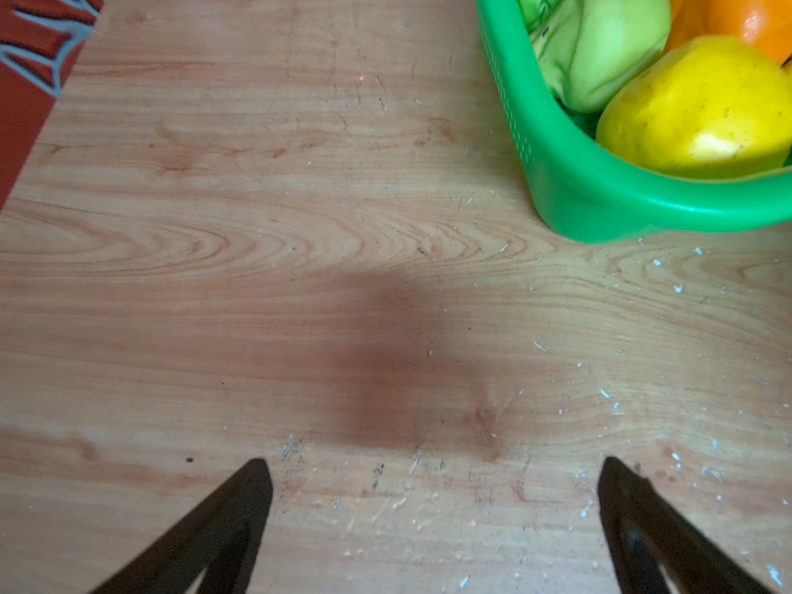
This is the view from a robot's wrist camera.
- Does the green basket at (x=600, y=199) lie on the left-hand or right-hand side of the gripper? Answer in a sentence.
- Relative to my fingers, the green basket is on my right.
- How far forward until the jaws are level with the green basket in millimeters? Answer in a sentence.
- Along the tool axis, the green basket sits beyond the tool tip by 55 mm.
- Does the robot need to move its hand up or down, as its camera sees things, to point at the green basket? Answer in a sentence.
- In the gripper's camera frame, the direction toward the green basket is up.
